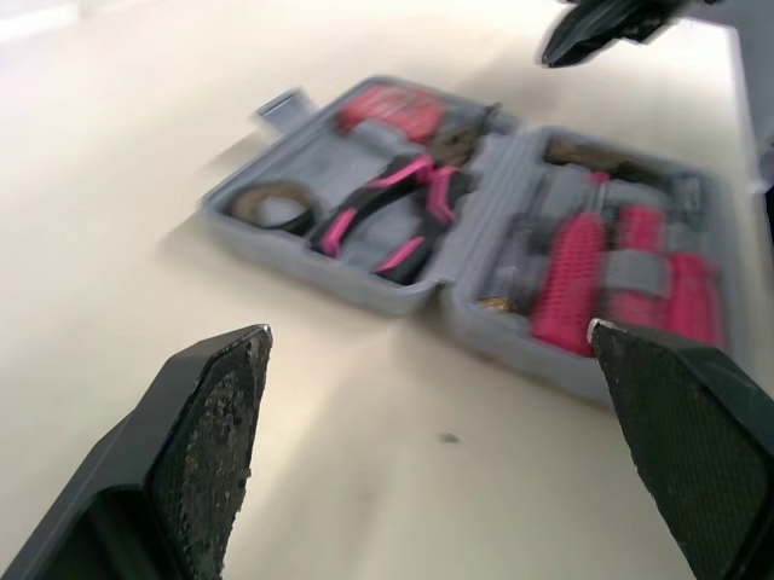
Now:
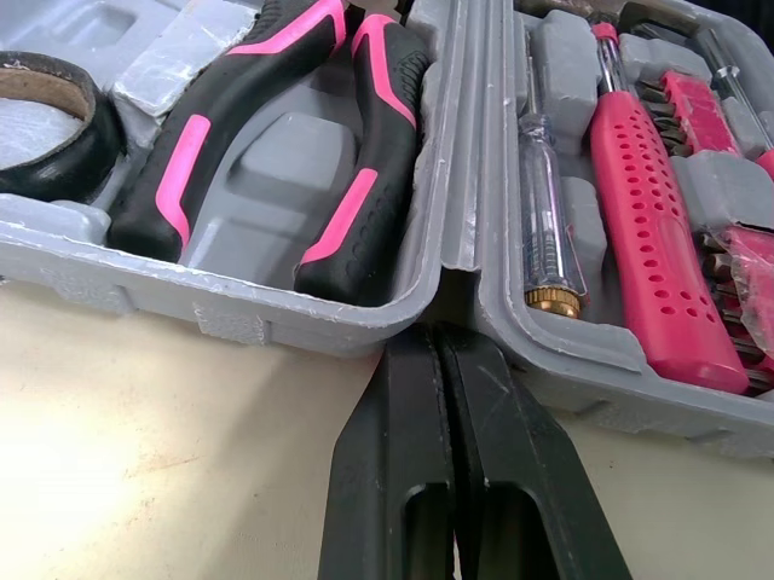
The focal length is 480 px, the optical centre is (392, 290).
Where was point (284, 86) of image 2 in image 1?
[394, 198]
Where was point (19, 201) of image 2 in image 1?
[284, 232]
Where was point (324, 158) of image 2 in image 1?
[404, 232]
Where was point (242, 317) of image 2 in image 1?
[353, 284]
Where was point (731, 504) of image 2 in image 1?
[575, 418]
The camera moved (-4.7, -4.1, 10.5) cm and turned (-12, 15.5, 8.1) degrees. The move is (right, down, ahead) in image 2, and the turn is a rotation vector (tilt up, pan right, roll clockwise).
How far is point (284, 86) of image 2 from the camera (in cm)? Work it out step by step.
Match in image 1: (394, 198)
Lens distortion: small
Without the rotation = (394, 198) rotated by (12, -15.5, -8.1) degrees = (234, 92)
Disparity in x = 234 - 284 = -50 px
Pixels from centre = 234 - 392 = -158 px
Depth = (focal length · move right - pixels from centre · move ahead) / disparity = (480 · (-4.7) - (-158) · 10.5) / (-50) = (-2256 - (-1659)) / (-50) = -597 / (-50) = 11.9 cm
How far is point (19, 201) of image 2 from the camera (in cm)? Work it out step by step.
Match in image 1: (284, 232)
Lens distortion: small
Without the rotation = (284, 232) rotated by (12, -15.5, -8.1) degrees = (109, 142)
Disparity in x = 109 - 19 = 90 px
Pixels from centre = 109 - 392 = -283 px
Depth = (focal length · move right - pixels from centre · move ahead) / disparity = (480 · (-4.7) - (-283) · 10.5) / 90 = (-2256 - (-2971.5)) / 90 = 715.5 / 90 = 8.0 cm
